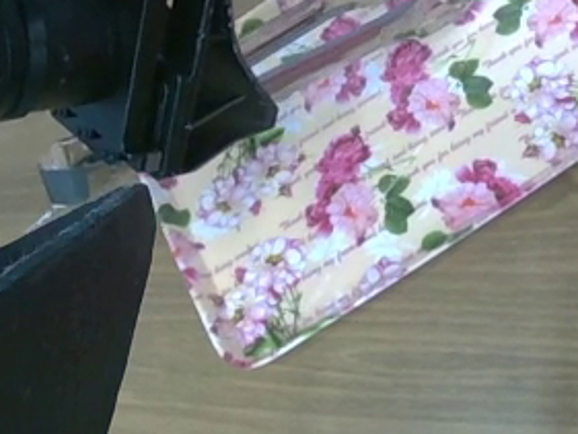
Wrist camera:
the depth at the tray at (410, 136)? Roughly is fine.
48 cm
How far away from the viewer does point (358, 323) sit? Roughly is fine.
46 cm
Checking: how far is point (398, 260) from my camera right now? Roughly is fine.
46 cm
